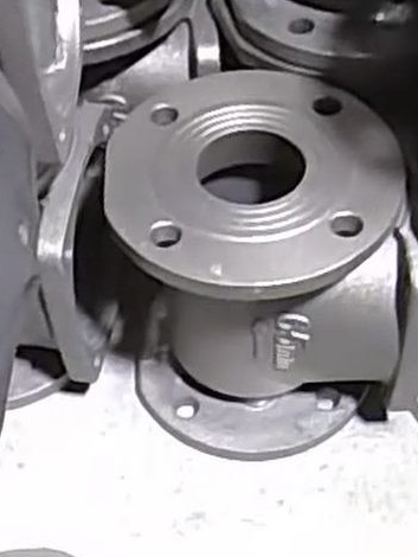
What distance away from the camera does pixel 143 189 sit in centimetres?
56.4

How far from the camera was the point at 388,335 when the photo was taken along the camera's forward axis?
56.5 cm

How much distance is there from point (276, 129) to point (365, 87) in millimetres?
65

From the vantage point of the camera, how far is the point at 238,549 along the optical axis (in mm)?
608

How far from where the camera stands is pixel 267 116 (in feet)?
1.907

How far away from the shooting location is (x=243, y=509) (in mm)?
627

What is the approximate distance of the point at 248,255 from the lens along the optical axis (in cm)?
51.7

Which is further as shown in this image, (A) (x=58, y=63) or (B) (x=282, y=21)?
(B) (x=282, y=21)

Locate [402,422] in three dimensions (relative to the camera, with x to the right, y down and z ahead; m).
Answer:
(0.138, 0.103, 0.663)

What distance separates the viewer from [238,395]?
2.137 feet

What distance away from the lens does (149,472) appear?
655 millimetres

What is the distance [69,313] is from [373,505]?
0.794 feet

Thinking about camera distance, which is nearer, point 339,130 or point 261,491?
point 339,130

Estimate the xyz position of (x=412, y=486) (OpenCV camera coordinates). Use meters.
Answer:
(0.140, 0.143, 0.632)

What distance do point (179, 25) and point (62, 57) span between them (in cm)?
13.9

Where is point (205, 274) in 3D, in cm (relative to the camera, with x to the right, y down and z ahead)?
(-0.2, -0.2, 51.2)

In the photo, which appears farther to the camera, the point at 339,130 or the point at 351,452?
the point at 351,452

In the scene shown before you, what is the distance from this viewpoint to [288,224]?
20.77 inches

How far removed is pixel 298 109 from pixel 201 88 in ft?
0.207

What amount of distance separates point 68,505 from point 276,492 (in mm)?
144

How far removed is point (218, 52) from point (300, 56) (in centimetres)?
8.3
